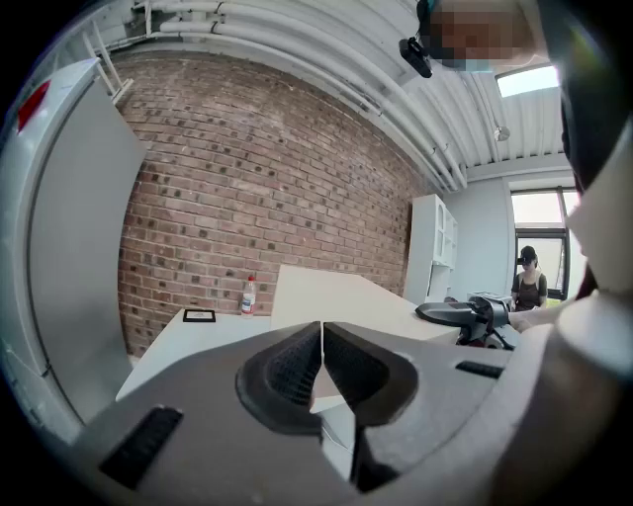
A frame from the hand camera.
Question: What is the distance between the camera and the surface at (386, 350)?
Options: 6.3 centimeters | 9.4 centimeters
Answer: 6.3 centimeters

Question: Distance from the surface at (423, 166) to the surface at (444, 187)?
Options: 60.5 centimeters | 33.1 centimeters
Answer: 60.5 centimeters

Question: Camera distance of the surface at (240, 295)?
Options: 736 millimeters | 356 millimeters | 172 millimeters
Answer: 736 millimeters

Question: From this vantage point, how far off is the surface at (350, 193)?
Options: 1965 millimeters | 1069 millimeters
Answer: 1069 millimeters

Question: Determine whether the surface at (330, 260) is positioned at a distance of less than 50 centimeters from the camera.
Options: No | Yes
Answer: No

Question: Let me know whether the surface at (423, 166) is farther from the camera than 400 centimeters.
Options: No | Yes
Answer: No

